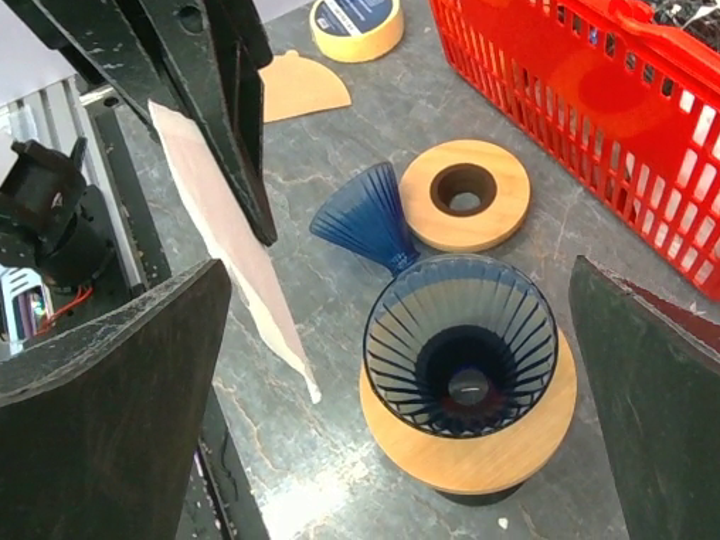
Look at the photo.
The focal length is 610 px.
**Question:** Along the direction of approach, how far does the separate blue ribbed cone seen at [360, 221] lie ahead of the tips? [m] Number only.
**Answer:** 0.234

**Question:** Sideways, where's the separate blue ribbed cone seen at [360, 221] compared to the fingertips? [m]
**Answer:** left 0.034

